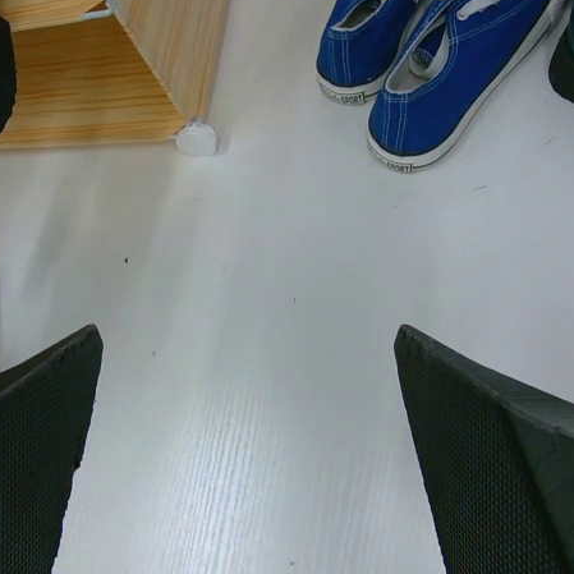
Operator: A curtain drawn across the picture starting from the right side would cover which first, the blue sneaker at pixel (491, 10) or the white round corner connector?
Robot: the blue sneaker
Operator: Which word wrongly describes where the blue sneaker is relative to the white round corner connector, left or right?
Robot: left
